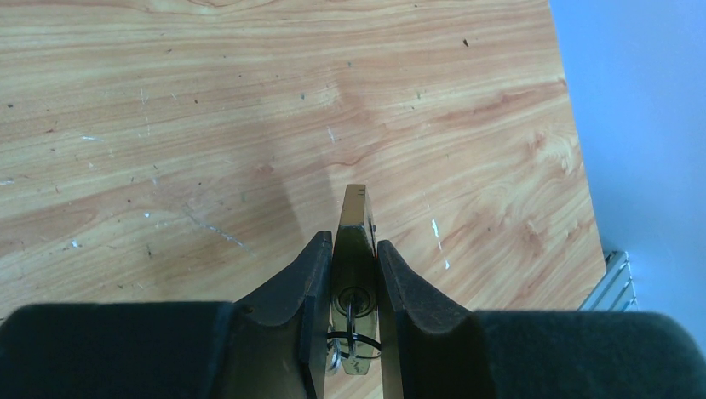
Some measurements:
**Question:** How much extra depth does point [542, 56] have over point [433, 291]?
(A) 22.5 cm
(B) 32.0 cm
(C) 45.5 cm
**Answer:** B

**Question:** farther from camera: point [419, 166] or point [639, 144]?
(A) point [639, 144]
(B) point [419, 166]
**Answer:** A

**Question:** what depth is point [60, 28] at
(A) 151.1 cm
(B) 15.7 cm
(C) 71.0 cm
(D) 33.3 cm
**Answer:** B

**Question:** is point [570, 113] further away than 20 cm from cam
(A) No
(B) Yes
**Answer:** B

